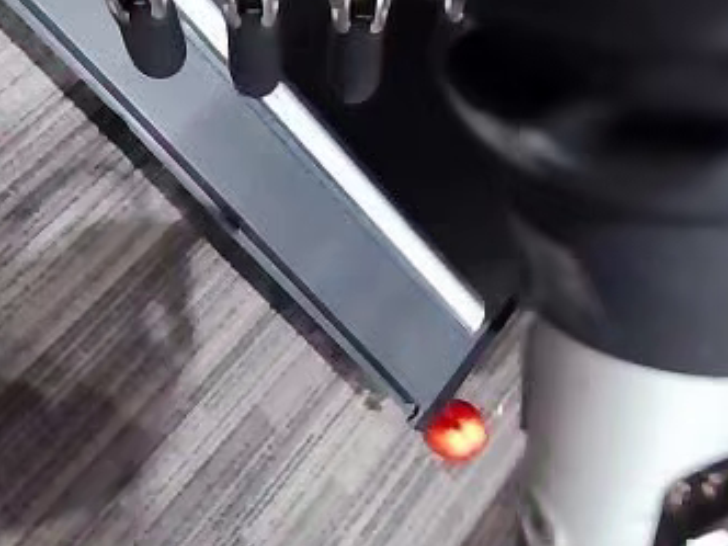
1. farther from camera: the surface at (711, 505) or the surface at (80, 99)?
surface at (80, 99)
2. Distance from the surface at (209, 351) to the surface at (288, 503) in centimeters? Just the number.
15.7
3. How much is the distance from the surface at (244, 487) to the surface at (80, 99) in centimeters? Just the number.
36.4
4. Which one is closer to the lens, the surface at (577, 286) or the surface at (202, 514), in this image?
surface at (577, 286)
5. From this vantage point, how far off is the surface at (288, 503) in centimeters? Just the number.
61.2
